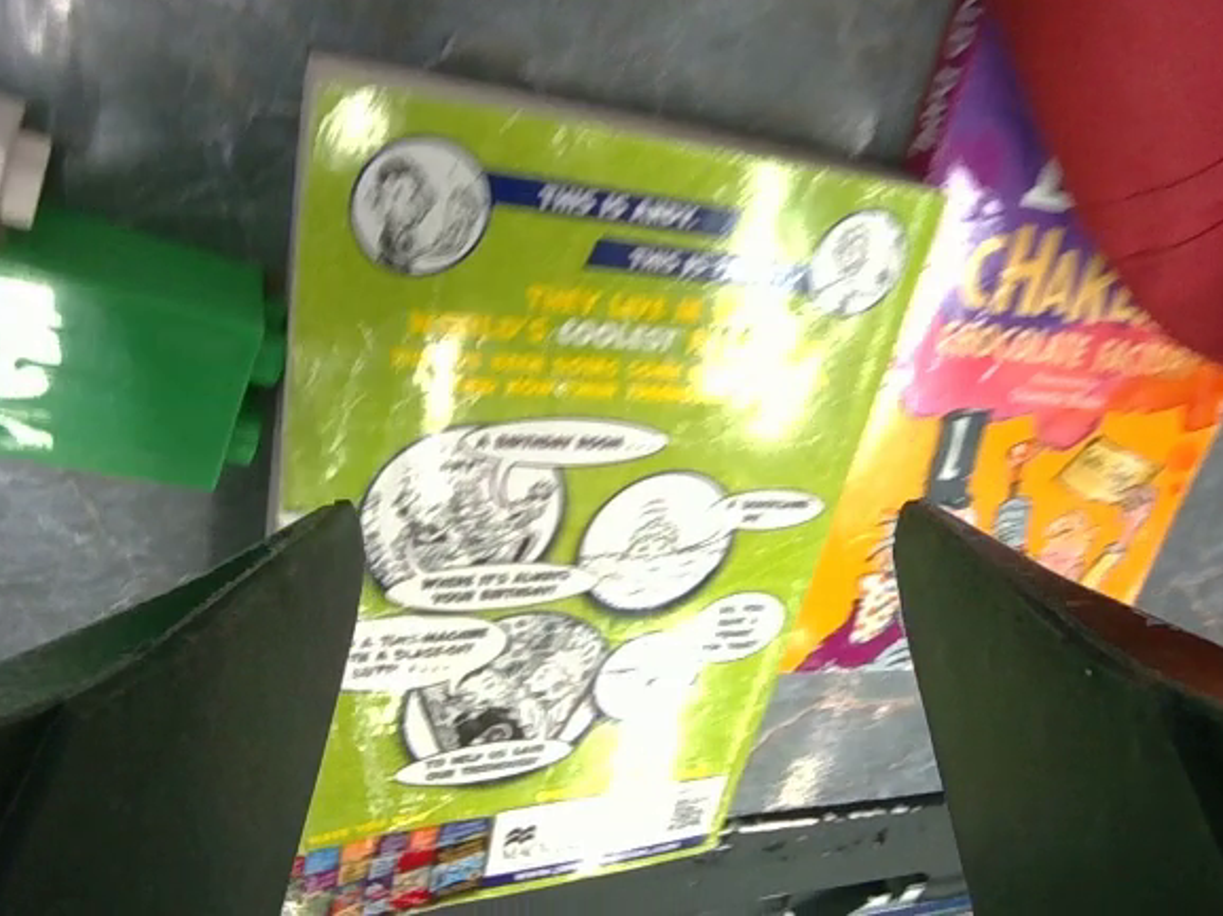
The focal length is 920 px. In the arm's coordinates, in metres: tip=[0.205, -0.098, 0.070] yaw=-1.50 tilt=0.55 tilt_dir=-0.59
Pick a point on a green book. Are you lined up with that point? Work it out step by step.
Green book: at (597, 290)
Spot straight below the gripper: (563, 426)
Gap right in the image ≈ 0.007 m
Gap up in the image ≈ 0.028 m
Image right, in the arm's axes = (cos(yaw), sin(yaw)) = (cos(-1.50), sin(-1.50)) = (0.071, -0.997)
Image up, in the arm's axes = (-sin(yaw), cos(yaw)) = (0.997, 0.071)
Move = gap right · image right + gap up · image up = 0.007 · (0.071, -0.997) + 0.028 · (0.997, 0.071) = (0.028, -0.005) m
New position = tip + move = (0.205, -0.098) + (0.028, -0.005) = (0.233, -0.103) m
Length of the move = √(0.028² + (-0.005)²) = 0.028 m
Lined up (within 0.02 m)? 0.028 ≥ 0.02, so no
